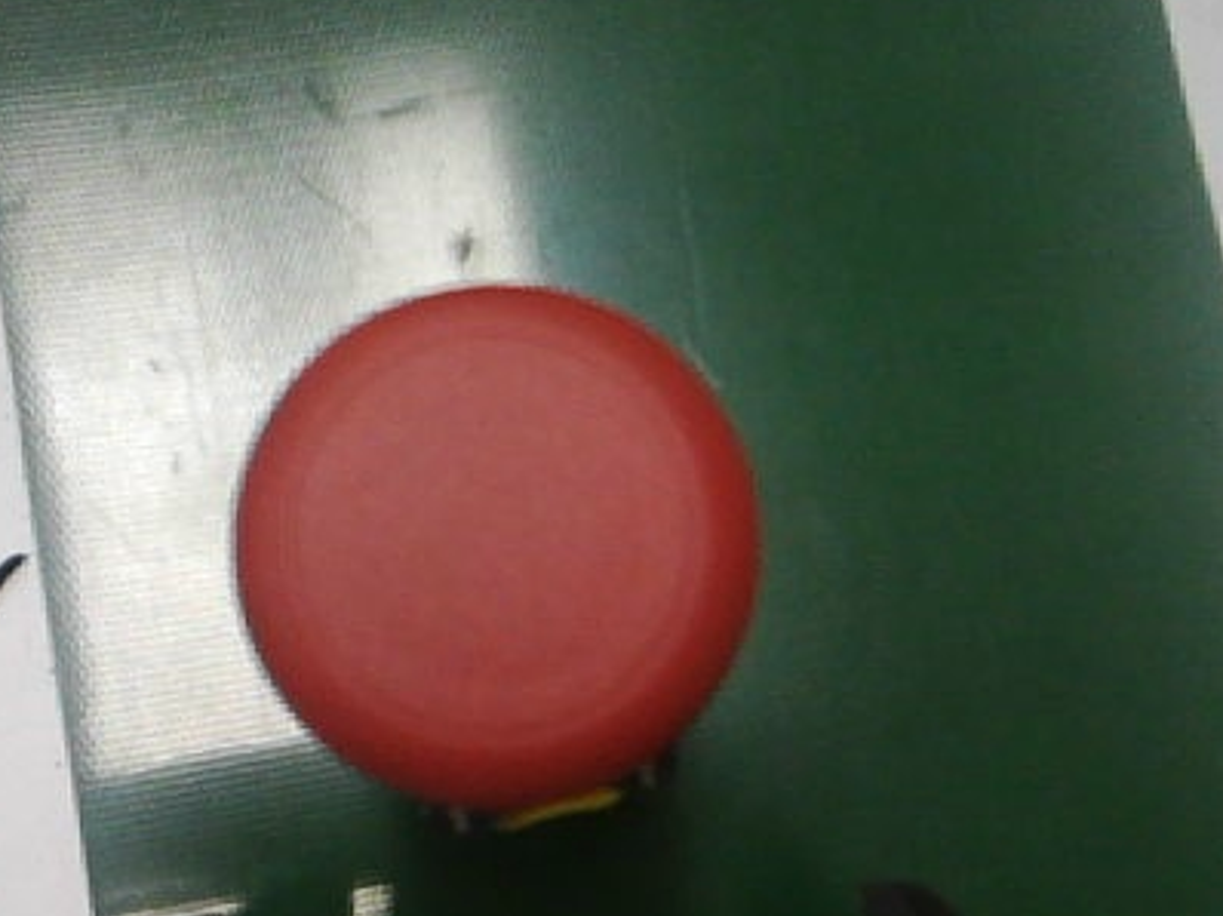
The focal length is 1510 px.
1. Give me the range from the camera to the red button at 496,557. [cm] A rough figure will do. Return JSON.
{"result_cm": 10}
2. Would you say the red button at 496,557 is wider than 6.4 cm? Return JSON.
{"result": false}
